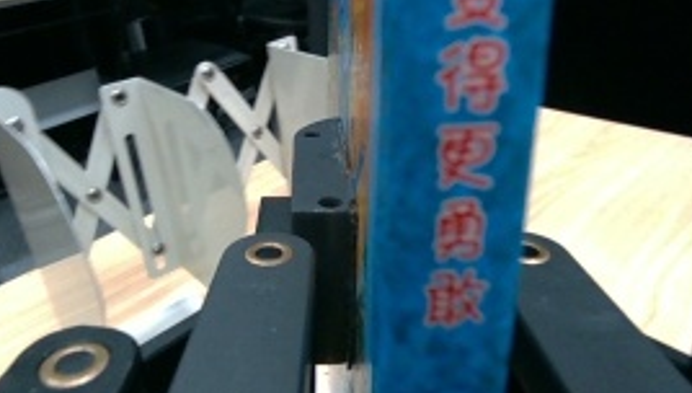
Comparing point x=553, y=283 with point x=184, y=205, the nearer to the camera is point x=553, y=283.
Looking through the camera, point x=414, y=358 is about 5.8cm away.
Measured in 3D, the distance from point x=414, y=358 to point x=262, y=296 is 2.2cm.
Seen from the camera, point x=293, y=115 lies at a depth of 39.3cm.
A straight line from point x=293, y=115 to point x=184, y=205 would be 10.1cm long.
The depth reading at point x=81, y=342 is 6.3cm.
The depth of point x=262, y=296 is 7.0cm.
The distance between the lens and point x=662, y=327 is 33.7cm.
